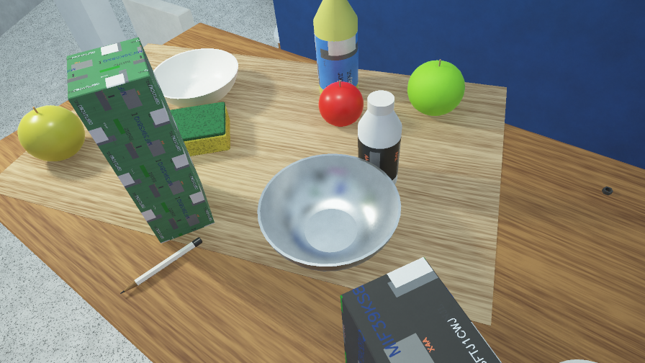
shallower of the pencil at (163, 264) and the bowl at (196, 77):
The pencil
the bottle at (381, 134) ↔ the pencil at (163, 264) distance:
29.3 cm
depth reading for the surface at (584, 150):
56.3 cm
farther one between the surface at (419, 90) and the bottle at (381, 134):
The surface at (419, 90)
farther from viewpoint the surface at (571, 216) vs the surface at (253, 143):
The surface at (253, 143)
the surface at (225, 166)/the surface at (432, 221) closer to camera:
The surface at (432, 221)
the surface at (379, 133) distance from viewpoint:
46.9 cm
